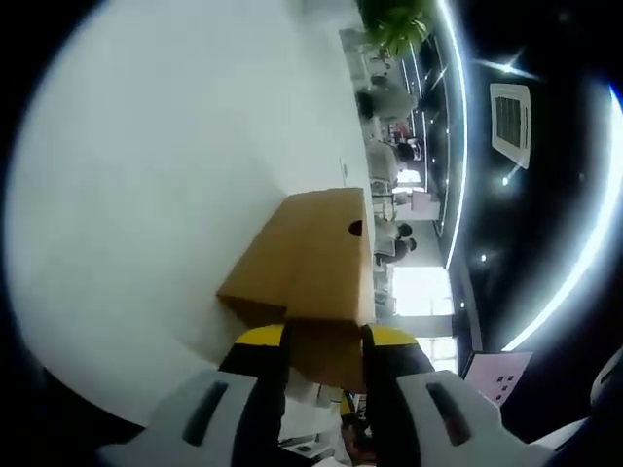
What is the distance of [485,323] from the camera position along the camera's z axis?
9.045 ft

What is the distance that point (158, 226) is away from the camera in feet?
0.300

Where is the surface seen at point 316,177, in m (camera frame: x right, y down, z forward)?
(-0.008, -0.099, 0.336)

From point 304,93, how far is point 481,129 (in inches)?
151.50

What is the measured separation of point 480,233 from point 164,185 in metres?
4.476

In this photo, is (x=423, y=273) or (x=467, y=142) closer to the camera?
(x=467, y=142)

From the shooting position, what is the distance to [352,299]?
0.106 metres

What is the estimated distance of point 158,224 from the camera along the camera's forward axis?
9.2 cm

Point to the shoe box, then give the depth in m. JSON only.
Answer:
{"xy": [311, 272], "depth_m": 0.128}

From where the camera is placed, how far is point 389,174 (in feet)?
7.280

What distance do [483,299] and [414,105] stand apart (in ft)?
11.983

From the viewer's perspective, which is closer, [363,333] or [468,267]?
[363,333]

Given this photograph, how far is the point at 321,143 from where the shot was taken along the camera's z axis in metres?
0.360

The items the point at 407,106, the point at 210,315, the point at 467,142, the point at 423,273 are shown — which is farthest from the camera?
the point at 423,273

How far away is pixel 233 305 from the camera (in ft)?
0.460

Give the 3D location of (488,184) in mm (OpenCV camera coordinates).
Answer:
(2937, -923, 2664)

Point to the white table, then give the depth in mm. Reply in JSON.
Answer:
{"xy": [147, 214], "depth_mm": 84}

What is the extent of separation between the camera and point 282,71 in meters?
0.216

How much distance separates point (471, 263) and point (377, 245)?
8.077 feet
